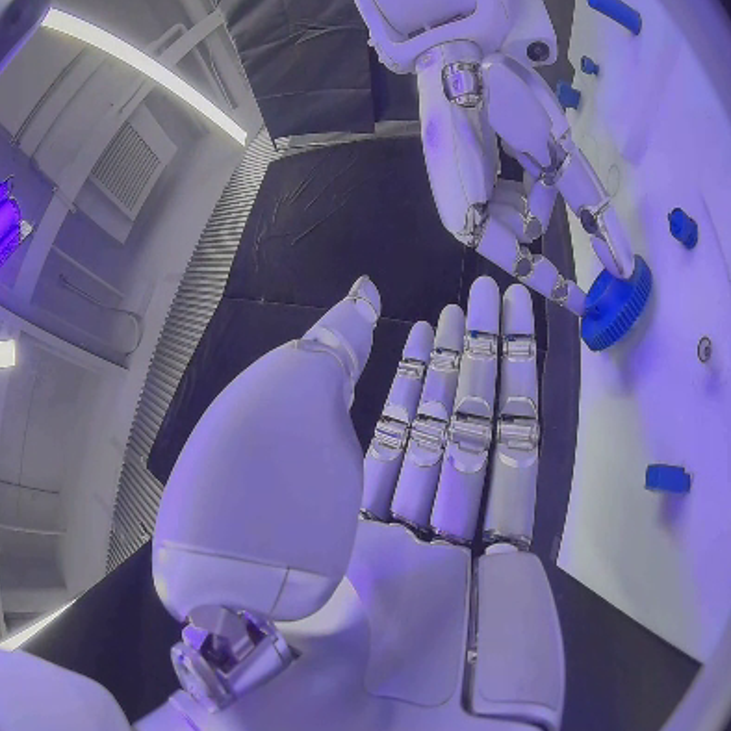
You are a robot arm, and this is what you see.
Pixel (117, 383) — depth in m? Round it. Leave out the unit.
1.14
Measure how far pixel (314, 284) and pixel (429, 266) are from each other. Measure in m. Round it. Leave out the unit.
0.41
What distance is there between pixel (201, 331) and pixel (117, 383) in m? Round it. Leave out the unit.
0.83
